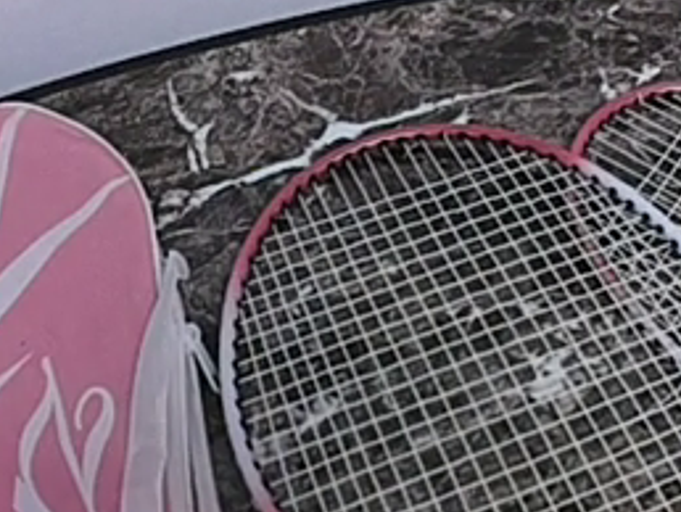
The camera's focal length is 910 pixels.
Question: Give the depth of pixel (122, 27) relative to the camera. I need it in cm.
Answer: In camera coordinates, pixel (122, 27) has a depth of 49.1 centimetres.

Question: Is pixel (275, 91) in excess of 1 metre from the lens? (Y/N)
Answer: N

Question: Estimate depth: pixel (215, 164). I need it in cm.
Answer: Along the camera's viewing axis, pixel (215, 164) is 42.7 centimetres out.

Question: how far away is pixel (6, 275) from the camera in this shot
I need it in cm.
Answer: The distance between the lens and pixel (6, 275) is 38.1 centimetres.

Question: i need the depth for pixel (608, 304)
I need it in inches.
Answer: Pixel (608, 304) appears at a camera distance of 14.1 inches.

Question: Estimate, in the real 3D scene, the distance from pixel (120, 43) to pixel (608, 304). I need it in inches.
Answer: Pixel (120, 43) and pixel (608, 304) sit about 12.0 inches from each other.

